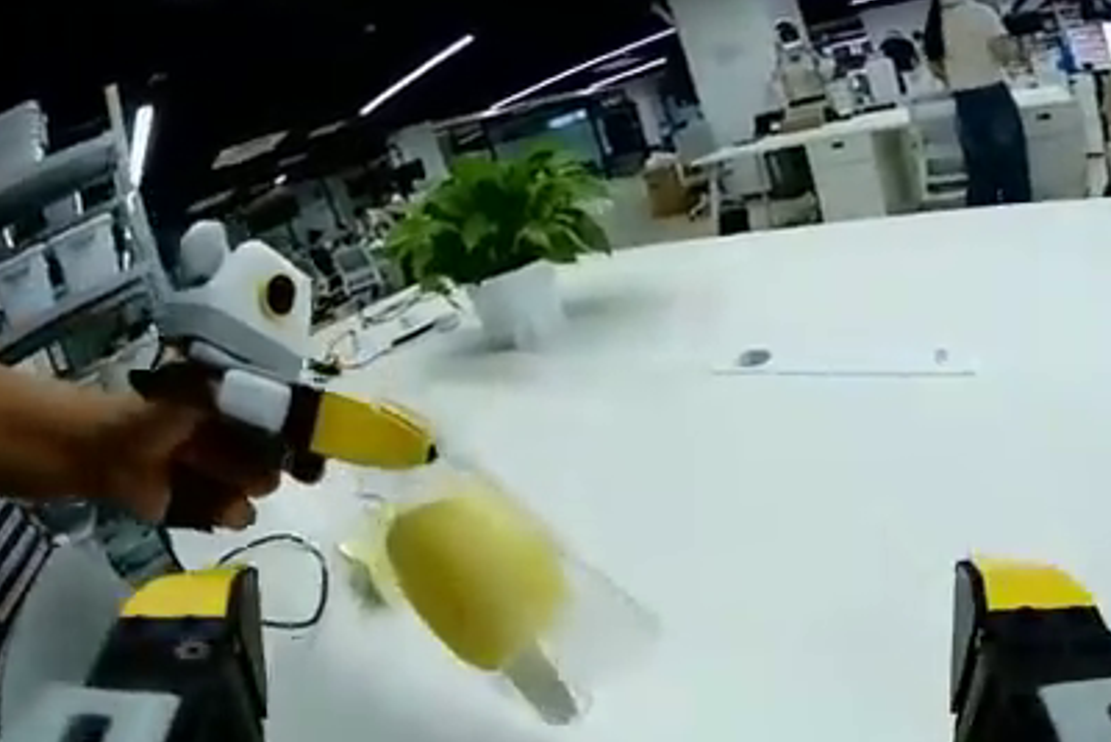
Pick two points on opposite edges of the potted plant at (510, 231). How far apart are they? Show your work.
Real size ≈ 26.3 cm
Edge pixels: (467, 288), (566, 157)
Size in pixels = √((566 − 467)² + (288 − 157)²) = 164 px
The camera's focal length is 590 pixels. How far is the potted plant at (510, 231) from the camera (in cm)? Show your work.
Depth = focal length × real size ÷ size in pixels = 590 × 26.3 ÷ 164 = 94.6 cm
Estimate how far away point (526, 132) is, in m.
5.58
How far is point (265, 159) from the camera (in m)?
5.04
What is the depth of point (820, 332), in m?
0.65
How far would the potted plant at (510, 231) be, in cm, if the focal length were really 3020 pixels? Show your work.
Depth = focal length × real size ÷ size in pixels = 3020 × 26.3 ÷ 164 = 484.3 cm
